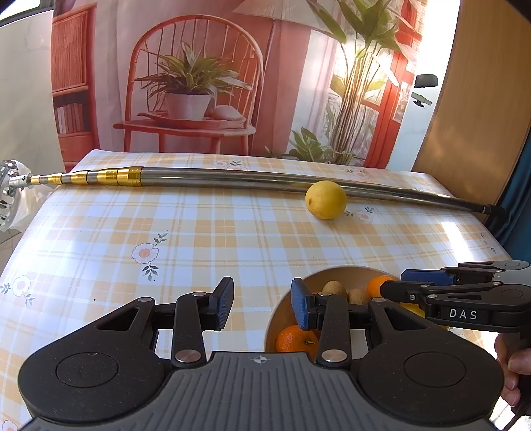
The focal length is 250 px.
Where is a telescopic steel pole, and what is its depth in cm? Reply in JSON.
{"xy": [232, 177], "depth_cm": 36.6}
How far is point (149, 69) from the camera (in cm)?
58.9
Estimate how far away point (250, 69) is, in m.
0.625
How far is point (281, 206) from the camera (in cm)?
36.0
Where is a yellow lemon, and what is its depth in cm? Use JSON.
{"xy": [326, 200], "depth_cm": 32.1}
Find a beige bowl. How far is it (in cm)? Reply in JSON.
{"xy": [281, 315], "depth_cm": 19.4}
